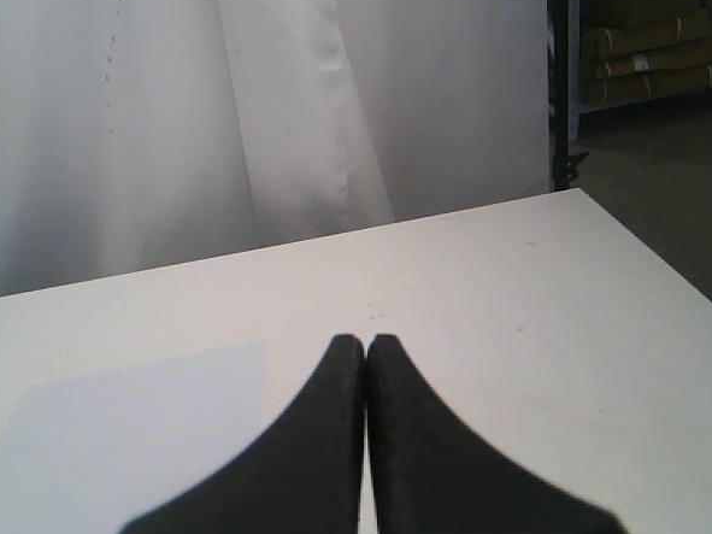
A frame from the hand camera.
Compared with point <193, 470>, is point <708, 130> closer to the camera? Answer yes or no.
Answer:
no
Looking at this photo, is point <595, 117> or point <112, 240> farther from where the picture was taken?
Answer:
point <595, 117>
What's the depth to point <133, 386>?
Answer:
49.3 cm
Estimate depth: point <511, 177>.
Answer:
80.9 cm
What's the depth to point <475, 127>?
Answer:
77.3 cm
